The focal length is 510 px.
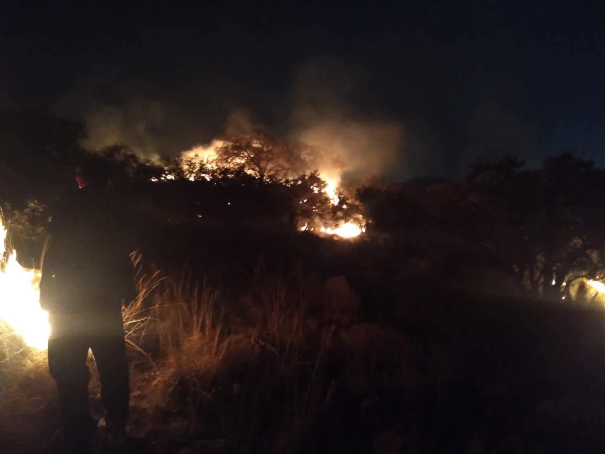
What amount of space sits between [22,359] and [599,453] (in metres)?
4.34

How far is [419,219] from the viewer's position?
35.5ft

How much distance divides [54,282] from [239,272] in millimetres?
4744

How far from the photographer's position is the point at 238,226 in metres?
12.5

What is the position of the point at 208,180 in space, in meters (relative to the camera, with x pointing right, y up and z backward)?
(-2.42, 1.21, -13.25)

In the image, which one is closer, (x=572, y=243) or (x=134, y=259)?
(x=134, y=259)

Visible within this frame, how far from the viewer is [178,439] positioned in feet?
10.6

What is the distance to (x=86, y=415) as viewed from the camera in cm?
316

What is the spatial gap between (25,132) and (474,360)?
40.7 feet

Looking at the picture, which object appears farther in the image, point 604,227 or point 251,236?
point 251,236

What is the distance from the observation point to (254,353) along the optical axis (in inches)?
163

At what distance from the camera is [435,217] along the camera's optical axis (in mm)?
10609

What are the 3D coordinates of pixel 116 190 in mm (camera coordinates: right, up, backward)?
(-1298, 253, -3582)

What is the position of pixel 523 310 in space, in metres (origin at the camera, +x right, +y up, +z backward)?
(3.05, -1.16, -7.09)

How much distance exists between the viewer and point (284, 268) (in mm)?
8430

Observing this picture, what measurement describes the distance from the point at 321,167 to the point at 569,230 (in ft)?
31.7

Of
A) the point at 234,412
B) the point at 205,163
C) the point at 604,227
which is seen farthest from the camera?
the point at 205,163

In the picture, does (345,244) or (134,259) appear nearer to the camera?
(134,259)

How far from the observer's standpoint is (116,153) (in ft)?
42.4

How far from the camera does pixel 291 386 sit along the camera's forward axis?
3.87 m

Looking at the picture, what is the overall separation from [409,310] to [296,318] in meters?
2.22

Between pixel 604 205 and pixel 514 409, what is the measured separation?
6482 millimetres

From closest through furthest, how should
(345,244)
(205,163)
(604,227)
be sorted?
(604,227) < (345,244) < (205,163)
